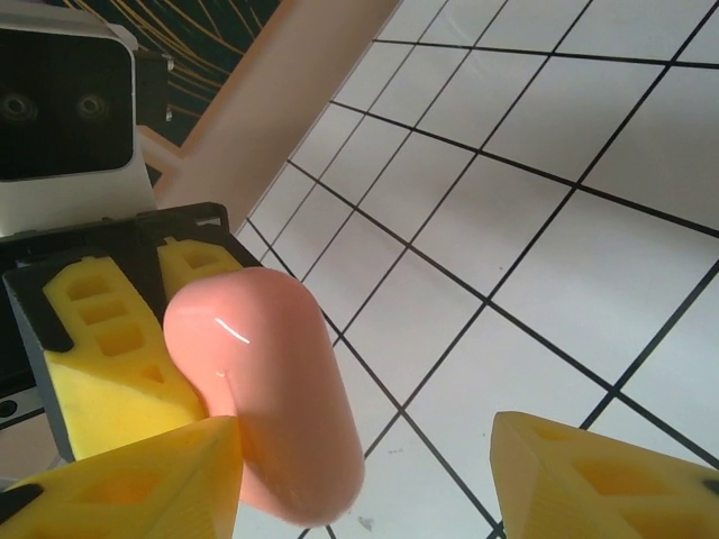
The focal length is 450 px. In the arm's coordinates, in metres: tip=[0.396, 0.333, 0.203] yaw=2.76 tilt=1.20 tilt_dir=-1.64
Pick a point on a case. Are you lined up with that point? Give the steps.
Case: at (264, 392)
Going straight down, the gripper lands at: (369, 437)
Gap right in the picture ≈ -0.008 m
Gap up in the picture ≈ 0.006 m
Picture right, in the arm's axes = (cos(yaw), sin(yaw)) = (cos(2.76), sin(2.76)) = (-0.928, 0.372)
Picture up, in the arm's axes = (-sin(yaw), cos(yaw)) = (-0.372, -0.928)
Move = gap right × picture right + gap up × picture up = -0.008 × (-0.928, 0.372) + 0.006 × (-0.372, -0.928) = (0.005, -0.009) m
Goal = tip + move = (0.396, 0.333) + (0.005, -0.009) = (0.401, 0.324) m
Length of the move = √(0.005² + (-0.009)²) = 0.010 m
Lined up (within 0.02 m)? 0.010 < 0.02, so yes
